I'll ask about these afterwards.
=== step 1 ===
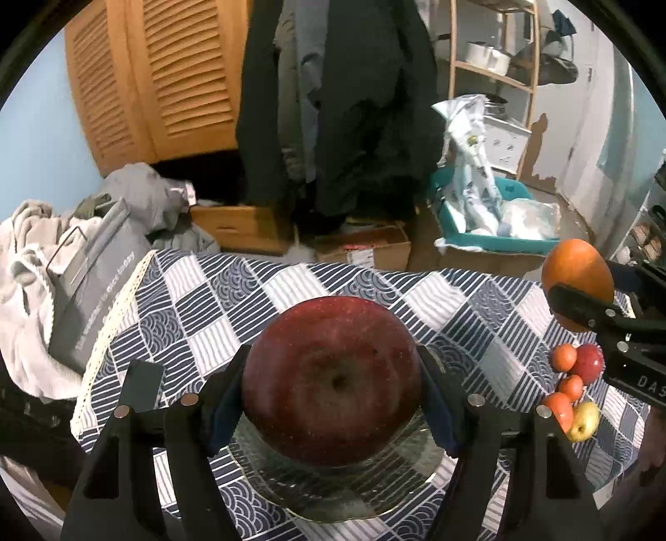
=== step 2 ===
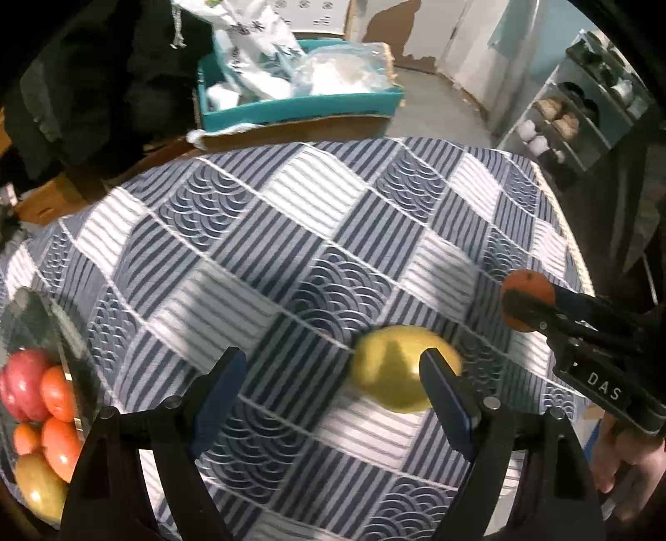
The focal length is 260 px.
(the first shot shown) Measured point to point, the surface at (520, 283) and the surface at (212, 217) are 895 mm apart.
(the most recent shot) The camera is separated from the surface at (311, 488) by 144 mm.
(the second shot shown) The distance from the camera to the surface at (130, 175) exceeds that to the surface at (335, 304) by 266 mm.
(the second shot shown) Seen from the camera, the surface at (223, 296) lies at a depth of 185 mm.
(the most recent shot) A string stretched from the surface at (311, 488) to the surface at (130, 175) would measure 746 mm.
